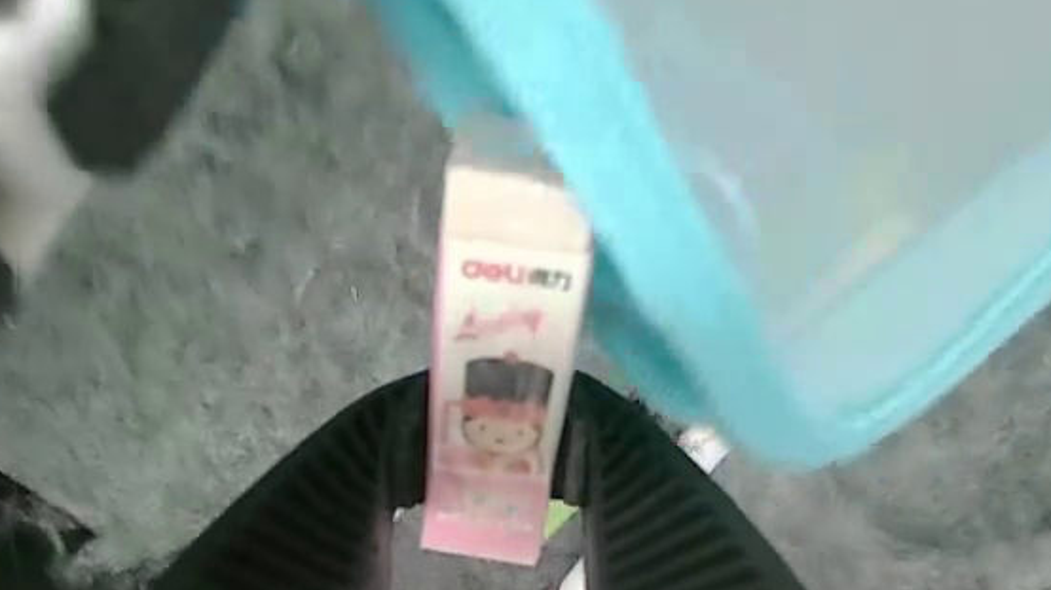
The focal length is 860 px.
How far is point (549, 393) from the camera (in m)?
0.12
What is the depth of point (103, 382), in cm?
23.1
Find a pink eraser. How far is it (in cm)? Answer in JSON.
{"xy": [505, 350], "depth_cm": 11.1}
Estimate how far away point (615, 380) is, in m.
0.23
